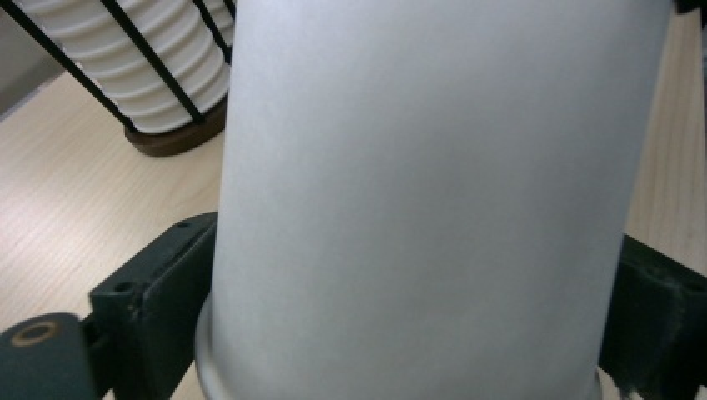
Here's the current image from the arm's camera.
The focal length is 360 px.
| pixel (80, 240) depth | 9 inches |
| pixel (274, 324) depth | 2 inches |
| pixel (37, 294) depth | 8 inches |
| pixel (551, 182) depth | 2 inches |
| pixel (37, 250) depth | 9 inches |
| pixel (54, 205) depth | 10 inches |
